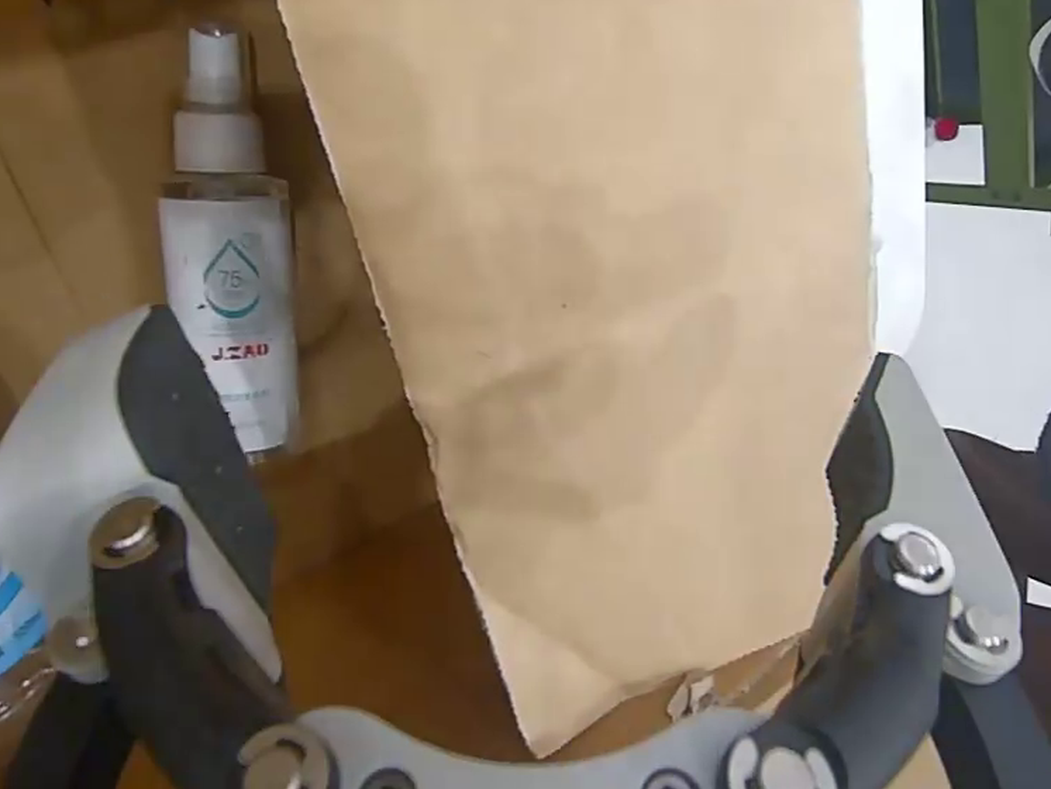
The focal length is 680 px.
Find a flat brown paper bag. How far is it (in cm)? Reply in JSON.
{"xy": [589, 210], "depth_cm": 15.1}
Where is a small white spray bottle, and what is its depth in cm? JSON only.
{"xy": [226, 243], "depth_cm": 20.8}
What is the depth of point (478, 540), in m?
0.17
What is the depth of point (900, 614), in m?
0.08
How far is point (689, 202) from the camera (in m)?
0.16
